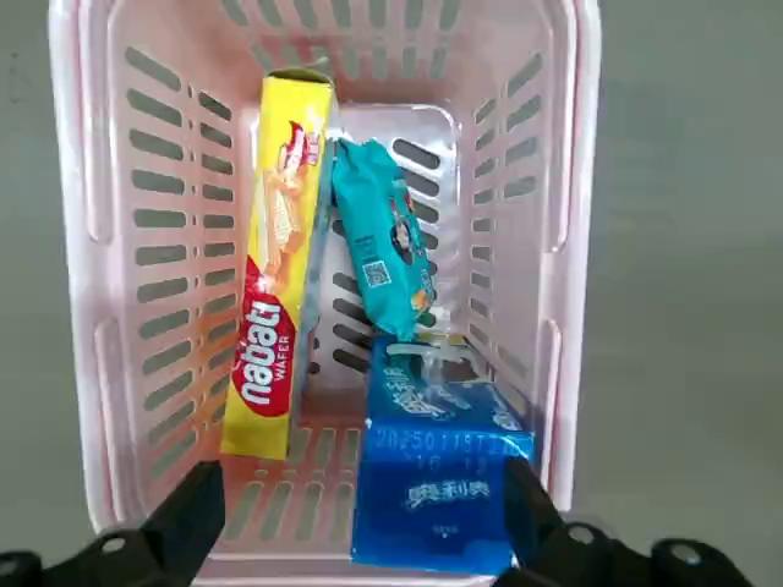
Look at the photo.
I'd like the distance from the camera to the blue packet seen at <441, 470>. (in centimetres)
about 16.3 centimetres
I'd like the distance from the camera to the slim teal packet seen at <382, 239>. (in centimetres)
about 28.1 centimetres
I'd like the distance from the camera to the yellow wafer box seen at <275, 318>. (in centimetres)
about 23.8 centimetres
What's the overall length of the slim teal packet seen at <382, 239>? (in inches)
about 4.9 inches
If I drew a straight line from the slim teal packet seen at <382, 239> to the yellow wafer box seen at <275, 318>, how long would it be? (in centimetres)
about 8.2 centimetres
